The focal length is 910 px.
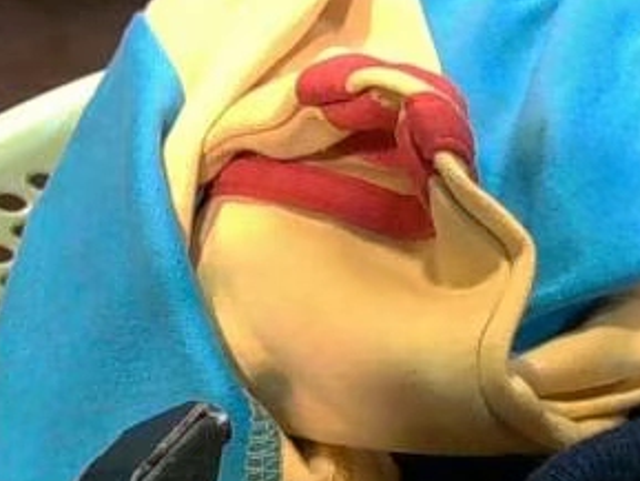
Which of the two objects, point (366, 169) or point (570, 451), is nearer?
point (570, 451)

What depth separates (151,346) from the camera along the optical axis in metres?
0.165

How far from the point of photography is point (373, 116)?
151 millimetres

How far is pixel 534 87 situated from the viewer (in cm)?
18.9

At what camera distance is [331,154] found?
165mm

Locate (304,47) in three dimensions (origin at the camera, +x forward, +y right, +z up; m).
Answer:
(0.192, -0.003, 0.039)

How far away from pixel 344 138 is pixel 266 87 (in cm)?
1.9

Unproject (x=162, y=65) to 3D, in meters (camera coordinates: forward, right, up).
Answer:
(0.194, -0.032, 0.035)

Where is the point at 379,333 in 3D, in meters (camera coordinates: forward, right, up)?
(0.140, 0.009, -0.014)

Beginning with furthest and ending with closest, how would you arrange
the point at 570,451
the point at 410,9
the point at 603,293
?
the point at 410,9, the point at 603,293, the point at 570,451

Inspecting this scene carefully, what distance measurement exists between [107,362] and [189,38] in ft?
0.236

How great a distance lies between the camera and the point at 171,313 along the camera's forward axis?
0.531ft

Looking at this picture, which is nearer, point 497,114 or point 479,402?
point 479,402

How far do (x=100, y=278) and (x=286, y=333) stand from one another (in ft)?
0.146

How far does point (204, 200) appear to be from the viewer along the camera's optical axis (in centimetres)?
17.5

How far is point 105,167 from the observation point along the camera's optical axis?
18.9 centimetres

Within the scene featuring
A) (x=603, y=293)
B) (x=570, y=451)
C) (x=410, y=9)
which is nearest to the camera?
(x=570, y=451)

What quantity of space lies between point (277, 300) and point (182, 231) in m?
0.025

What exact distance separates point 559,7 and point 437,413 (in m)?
0.113

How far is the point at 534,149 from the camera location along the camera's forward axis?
17.4 cm

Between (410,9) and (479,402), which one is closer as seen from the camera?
(479,402)

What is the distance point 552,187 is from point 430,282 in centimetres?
3.8

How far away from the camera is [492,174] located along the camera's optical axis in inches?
7.10
